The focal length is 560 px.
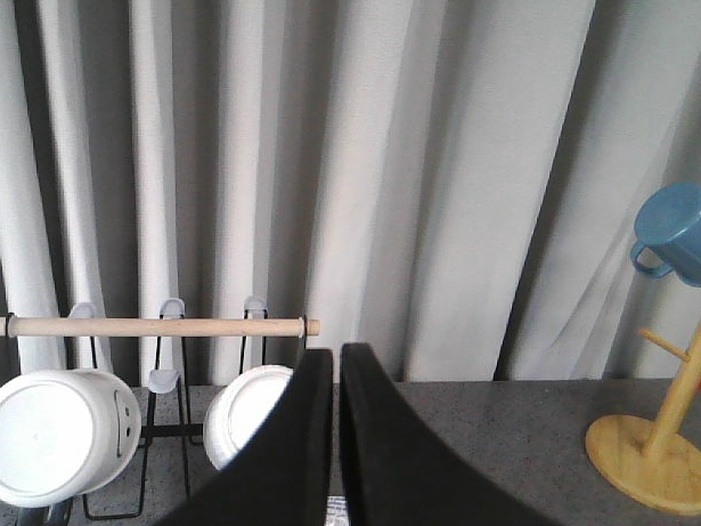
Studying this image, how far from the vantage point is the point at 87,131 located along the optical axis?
0.497 m

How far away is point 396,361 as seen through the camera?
721 mm

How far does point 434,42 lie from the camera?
0.546m

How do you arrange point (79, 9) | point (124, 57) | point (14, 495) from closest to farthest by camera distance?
point (14, 495), point (79, 9), point (124, 57)

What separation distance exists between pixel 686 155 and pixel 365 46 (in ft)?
1.350

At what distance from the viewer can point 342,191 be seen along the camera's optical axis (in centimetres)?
54.9

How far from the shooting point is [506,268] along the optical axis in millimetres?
625

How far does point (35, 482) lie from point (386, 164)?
37.8 cm

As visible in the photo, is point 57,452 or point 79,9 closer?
point 57,452

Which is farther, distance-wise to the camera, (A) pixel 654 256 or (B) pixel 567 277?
(B) pixel 567 277

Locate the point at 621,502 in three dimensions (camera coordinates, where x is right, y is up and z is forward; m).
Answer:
(0.264, -0.233, 0.559)

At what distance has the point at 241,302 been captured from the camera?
1.938ft

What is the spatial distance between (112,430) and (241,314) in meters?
0.220

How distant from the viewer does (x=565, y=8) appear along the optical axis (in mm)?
494

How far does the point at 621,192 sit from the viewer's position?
0.609 m

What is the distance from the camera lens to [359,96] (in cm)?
50.4

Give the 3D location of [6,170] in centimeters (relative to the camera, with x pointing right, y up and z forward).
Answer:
(-30.2, 8.1, 49.1)

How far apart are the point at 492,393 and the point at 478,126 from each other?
0.328 m

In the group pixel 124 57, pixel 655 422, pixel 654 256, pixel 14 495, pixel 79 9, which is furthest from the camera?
pixel 655 422

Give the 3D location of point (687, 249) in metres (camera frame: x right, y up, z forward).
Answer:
(0.282, 0.012, 0.472)

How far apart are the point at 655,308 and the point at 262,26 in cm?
59.6

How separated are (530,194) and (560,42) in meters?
0.148

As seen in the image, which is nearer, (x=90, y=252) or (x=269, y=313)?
(x=90, y=252)
